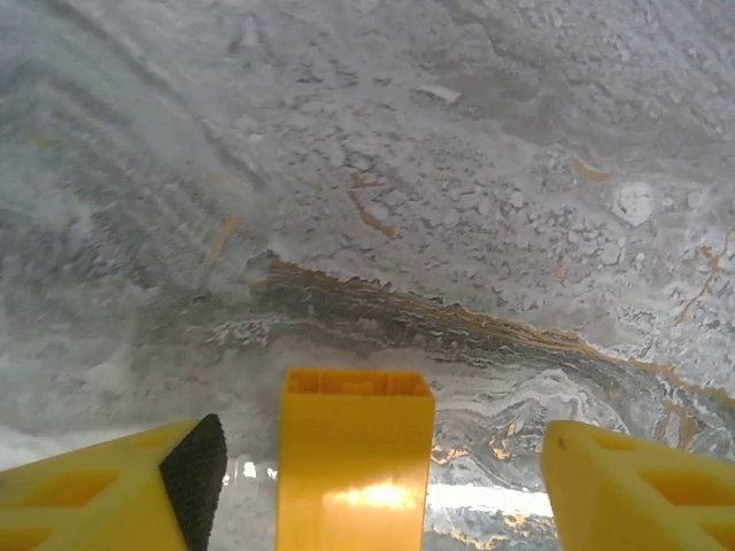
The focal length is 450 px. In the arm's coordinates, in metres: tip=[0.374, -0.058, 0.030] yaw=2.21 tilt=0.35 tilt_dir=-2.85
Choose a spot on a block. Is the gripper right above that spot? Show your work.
Block: at (356, 427)
Spot straight below the gripper: (379, 445)
Offset right in the image ≈ -0.005 m
Offset up in the image ≈ 0.005 m
Image right, in the arm's axes = (cos(yaw), sin(yaw)) = (cos(2.21), sin(2.21)) = (-0.597, 0.803)
Image up, in the arm's axes = (-sin(yaw), cos(yaw)) = (-0.803, -0.597)
Move = offset right * image right + offset up * image up = -0.005 * (-0.597, 0.803) + 0.005 * (-0.803, -0.597) = (-0.001, -0.007) m
Target = tip + move = (0.374, -0.058) + (-0.001, -0.007) = (0.373, -0.065) m
Distance to move = sqrt((-0.001)^2 + (-0.007)^2) = 0.007 m
Lined up (within 0.02 m)? 0.007 < 0.02, so yes
